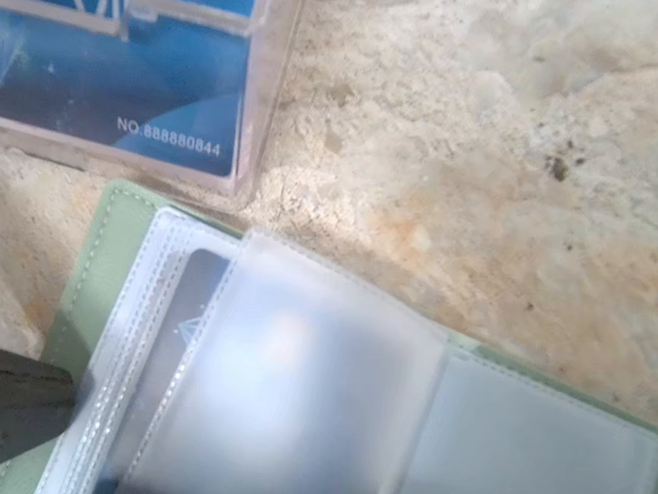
**Question:** Of the spot at <87, 129> and the spot at <458, 216>, which lies nearer to the camera?
**Answer:** spot at <87, 129>

**Question:** Could you estimate how far the spot at <587, 2> is from the camera in inches? Digits only.
**Answer:** 5.6

**Question:** how far is it the spot at <316, 216> to the spot at <587, 2>
Report lengths in inches. Digits only.
**Answer:** 3.7

**Question:** What's the distance from my viewpoint to the spot at <422, 61> in inches? Digits only.
**Answer:** 5.2

**Question:** I'm trying to tell which is farther from the camera, the spot at <316, 216> or the spot at <200, 57>.
**Answer:** spot at <316, 216>

**Question:** Find the distance between the spot at <167, 480> and the camera. Report lengths in inches. Digits only.
**Answer:** 3.3

**Question:** Roughly how far is the spot at <87, 129> from the spot at <167, 480> in the actual scene in inches? Digits only.
**Answer:** 3.3

